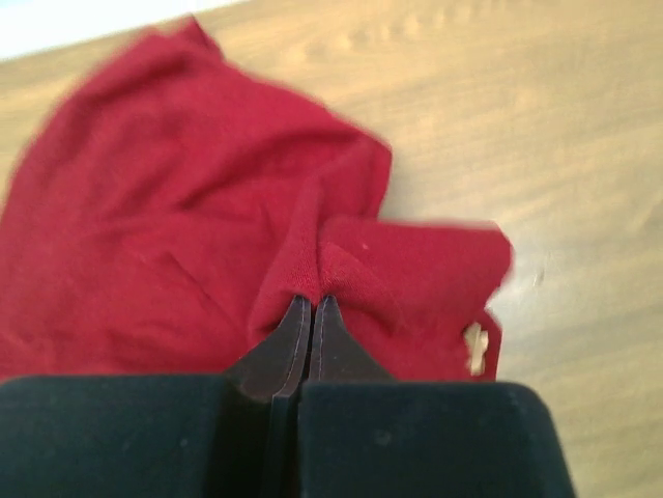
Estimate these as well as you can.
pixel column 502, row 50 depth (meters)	0.29
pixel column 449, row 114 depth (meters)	0.28
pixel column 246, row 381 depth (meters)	0.07
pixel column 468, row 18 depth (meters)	0.29
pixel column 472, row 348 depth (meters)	0.23
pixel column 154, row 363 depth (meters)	0.26
